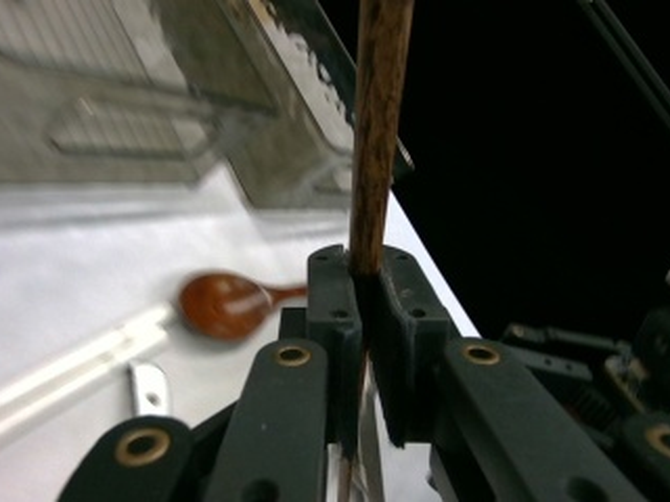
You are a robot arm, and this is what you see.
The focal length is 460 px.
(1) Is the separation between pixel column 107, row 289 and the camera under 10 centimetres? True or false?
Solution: False.
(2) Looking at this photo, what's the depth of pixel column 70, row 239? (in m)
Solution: 0.207 metres.
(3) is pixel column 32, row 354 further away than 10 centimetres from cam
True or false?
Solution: True.
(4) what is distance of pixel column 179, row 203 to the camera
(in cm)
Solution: 27.3 centimetres.
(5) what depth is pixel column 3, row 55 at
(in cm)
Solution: 13.5 centimetres.
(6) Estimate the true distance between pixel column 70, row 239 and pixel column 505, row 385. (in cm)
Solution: 20.7 centimetres.
